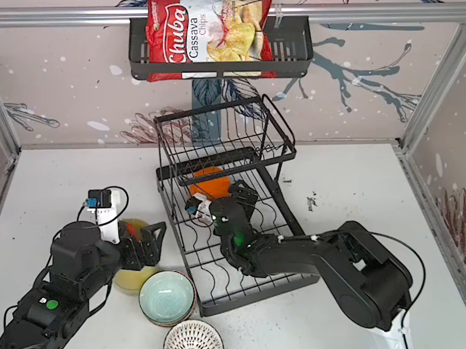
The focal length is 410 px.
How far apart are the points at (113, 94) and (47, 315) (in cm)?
71.1
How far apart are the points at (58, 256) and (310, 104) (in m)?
0.866
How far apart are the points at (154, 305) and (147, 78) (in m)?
0.495
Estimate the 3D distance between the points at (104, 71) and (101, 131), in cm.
21.2
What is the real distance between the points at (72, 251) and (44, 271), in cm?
7.2
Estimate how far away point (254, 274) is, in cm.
78.1
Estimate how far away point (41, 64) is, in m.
1.074
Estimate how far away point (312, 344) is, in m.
0.864
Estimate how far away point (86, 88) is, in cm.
112.4
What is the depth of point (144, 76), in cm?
93.4
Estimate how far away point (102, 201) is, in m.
0.668
